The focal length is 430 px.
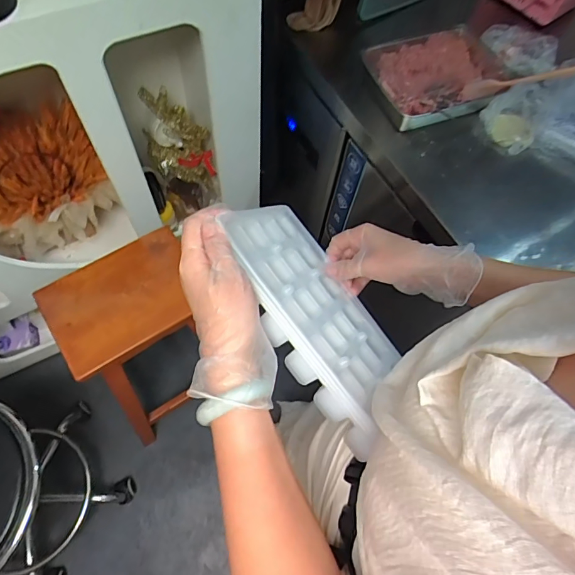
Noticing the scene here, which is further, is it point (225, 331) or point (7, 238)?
point (7, 238)

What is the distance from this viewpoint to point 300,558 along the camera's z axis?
28.7 centimetres

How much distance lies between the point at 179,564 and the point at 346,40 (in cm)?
142.2

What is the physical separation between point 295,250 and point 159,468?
1109 millimetres

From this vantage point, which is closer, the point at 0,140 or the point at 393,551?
the point at 393,551

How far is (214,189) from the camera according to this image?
130.7 centimetres

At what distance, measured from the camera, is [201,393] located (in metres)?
0.314

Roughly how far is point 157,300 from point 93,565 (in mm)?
853

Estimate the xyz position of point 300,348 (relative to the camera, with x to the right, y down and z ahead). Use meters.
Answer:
(0.011, 0.051, 0.364)

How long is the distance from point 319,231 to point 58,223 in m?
0.694

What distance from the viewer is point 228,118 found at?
1.019m

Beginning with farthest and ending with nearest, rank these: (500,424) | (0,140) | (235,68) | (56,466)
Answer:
(56,466) → (0,140) → (235,68) → (500,424)

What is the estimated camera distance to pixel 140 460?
1310 mm

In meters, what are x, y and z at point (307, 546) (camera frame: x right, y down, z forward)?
(0.014, 0.178, 0.296)

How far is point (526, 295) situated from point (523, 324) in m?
0.031

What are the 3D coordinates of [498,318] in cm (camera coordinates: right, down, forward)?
(14.6, 2.1, 29.7)

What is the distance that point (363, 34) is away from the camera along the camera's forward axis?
3.283 feet

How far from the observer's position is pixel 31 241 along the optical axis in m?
1.013

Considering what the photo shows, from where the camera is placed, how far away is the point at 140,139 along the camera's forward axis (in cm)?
120.6

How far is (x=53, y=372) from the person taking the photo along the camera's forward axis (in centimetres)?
140.6

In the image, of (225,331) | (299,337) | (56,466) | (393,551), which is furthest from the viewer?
(56,466)

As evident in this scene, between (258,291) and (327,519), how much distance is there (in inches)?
9.36

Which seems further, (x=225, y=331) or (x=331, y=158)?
(x=331, y=158)
